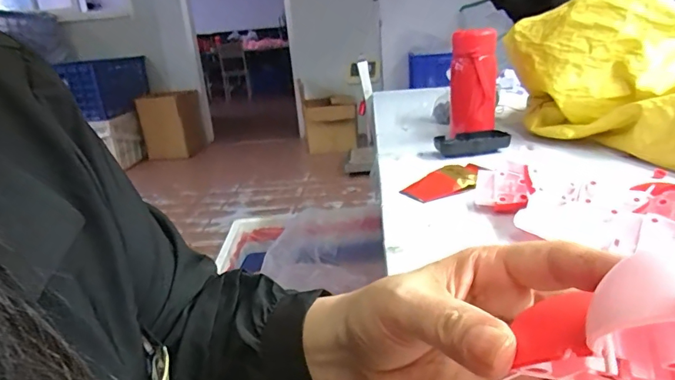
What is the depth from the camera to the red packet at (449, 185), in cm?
57.8
